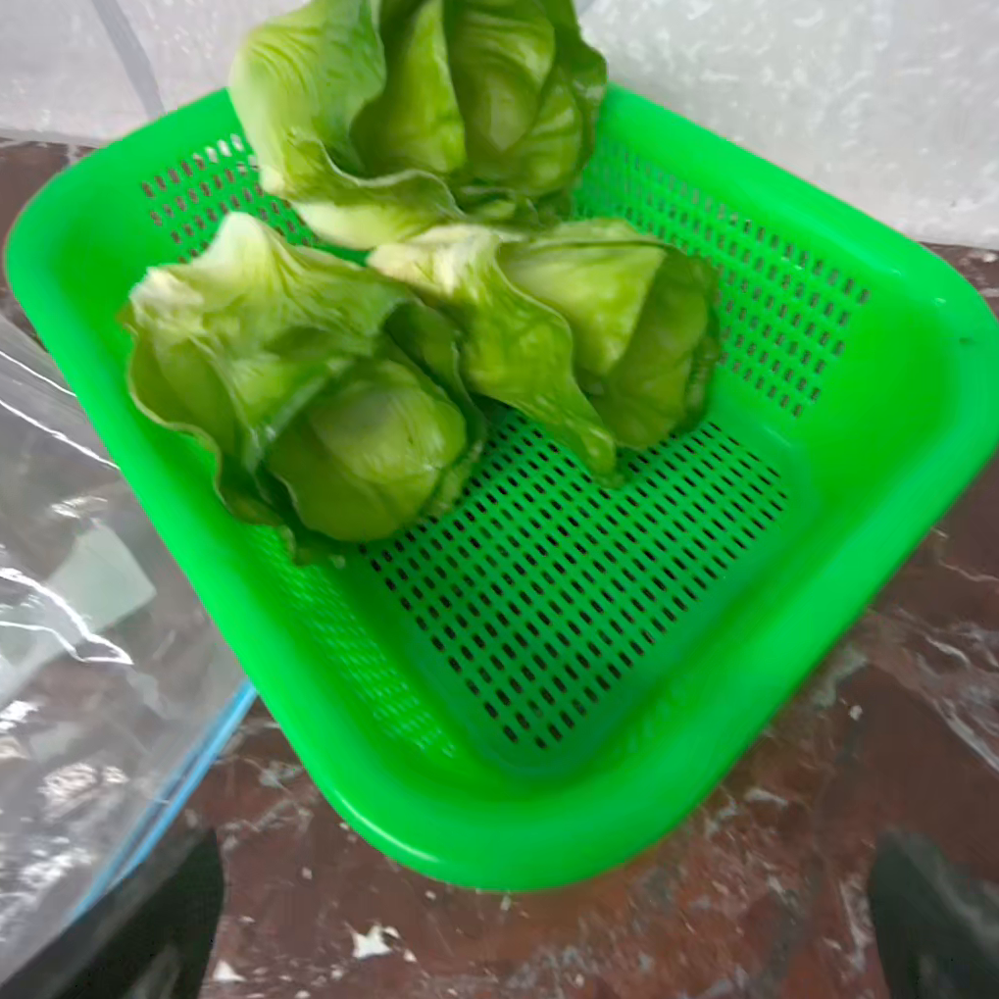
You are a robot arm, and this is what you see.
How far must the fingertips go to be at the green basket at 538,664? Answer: Looks like 7.1 inches.
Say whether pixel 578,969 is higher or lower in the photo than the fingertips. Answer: In the photo, pixel 578,969 appears lower than the fingertips.
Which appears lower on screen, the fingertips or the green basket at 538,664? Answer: The fingertips are lower in the camera image.
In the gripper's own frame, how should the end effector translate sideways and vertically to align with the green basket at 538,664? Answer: It's 0.1 inches to the left and 3.9 inches down.
